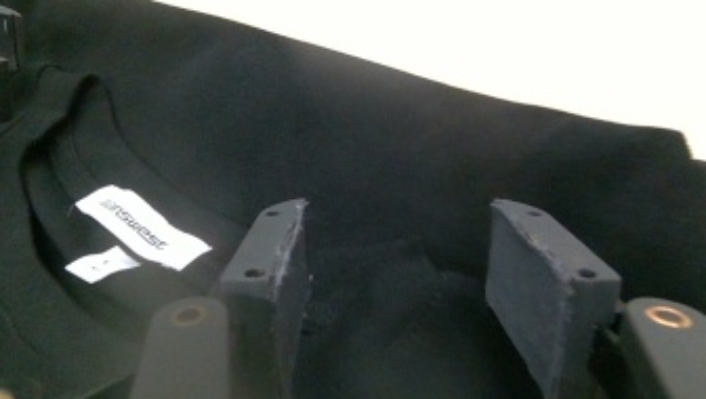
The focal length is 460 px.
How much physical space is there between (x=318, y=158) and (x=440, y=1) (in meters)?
0.097

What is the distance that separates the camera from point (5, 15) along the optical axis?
182 mm

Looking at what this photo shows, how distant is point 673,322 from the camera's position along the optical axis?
0.063 m

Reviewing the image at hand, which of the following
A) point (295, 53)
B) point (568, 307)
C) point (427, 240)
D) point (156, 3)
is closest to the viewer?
point (568, 307)

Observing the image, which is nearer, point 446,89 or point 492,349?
point 492,349

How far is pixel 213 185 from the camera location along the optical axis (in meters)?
0.162

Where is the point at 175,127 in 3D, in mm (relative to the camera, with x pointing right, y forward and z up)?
(-69, 178, 28)

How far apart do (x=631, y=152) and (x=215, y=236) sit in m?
0.119

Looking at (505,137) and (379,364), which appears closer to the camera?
(379,364)

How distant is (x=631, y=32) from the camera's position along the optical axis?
166mm

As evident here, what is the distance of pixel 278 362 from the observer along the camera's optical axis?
2.73 inches

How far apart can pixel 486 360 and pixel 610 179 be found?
50 millimetres

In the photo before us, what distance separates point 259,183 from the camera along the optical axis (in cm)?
15.5

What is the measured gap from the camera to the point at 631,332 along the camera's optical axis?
2.44 inches

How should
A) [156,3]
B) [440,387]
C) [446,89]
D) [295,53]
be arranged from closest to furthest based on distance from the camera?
[440,387] → [446,89] → [295,53] → [156,3]

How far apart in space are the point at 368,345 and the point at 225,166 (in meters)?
0.090

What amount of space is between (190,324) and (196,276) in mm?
75

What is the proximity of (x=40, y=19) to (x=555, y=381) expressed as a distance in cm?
26.2

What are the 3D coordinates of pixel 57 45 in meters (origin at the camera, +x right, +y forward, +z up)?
(-0.137, 0.214, 0.072)

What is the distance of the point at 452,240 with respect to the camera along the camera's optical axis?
0.118m

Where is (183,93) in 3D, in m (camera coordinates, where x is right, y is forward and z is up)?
(-0.067, 0.183, 0.042)

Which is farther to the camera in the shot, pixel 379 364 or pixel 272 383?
pixel 379 364

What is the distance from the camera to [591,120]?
0.117 m
